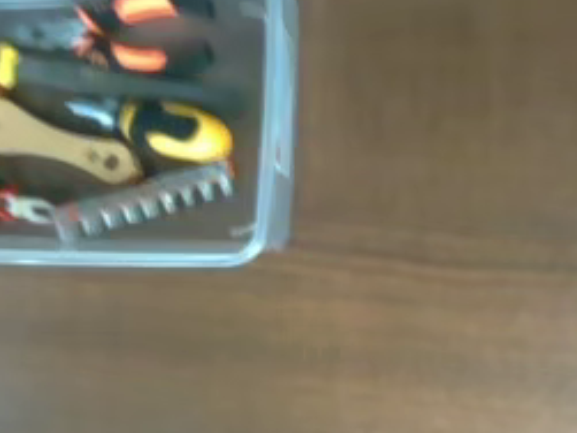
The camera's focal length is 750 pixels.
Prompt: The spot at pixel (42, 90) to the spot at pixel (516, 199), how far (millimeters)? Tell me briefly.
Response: I get 312 mm.

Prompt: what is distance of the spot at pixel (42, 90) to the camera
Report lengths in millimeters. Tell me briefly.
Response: Its depth is about 501 mm.

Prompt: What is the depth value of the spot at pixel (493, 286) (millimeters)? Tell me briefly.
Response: I'd estimate 436 mm.

